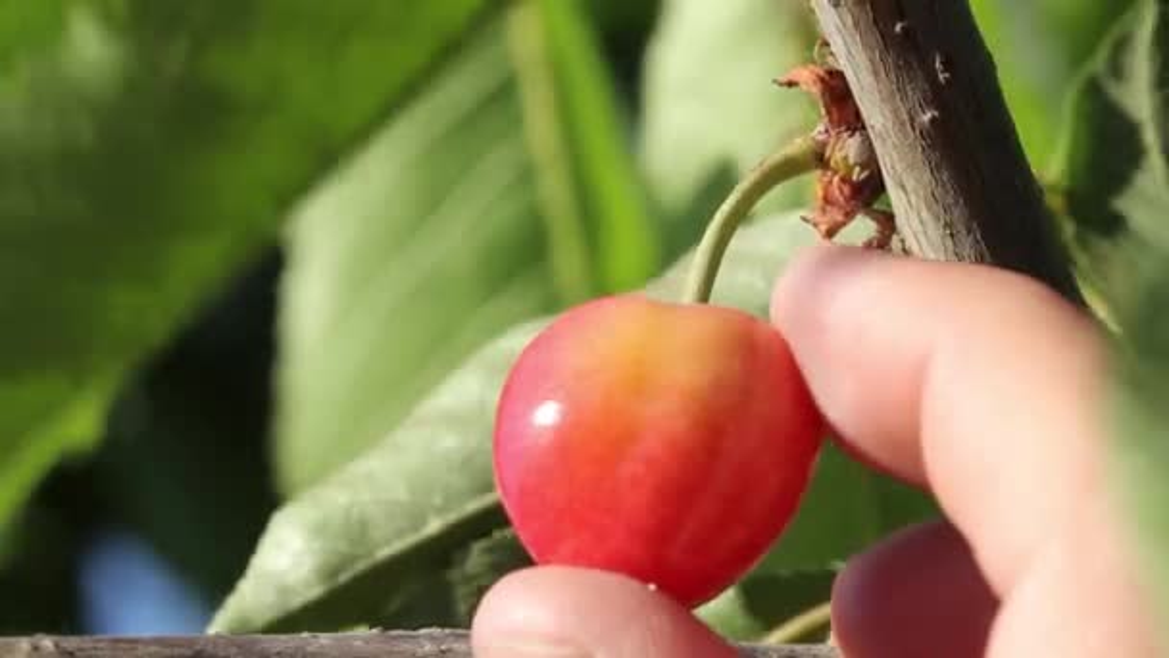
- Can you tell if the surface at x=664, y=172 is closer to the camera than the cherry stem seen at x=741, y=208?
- No.
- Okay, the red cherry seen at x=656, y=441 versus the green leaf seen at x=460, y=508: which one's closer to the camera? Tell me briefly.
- Should be the red cherry.
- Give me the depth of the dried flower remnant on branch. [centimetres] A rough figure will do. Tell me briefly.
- I'd say 23 centimetres.
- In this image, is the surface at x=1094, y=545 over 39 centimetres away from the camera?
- No.
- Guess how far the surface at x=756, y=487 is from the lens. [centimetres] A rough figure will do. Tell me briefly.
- About 23 centimetres.
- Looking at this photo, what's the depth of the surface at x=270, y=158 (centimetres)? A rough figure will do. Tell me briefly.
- It's 34 centimetres away.
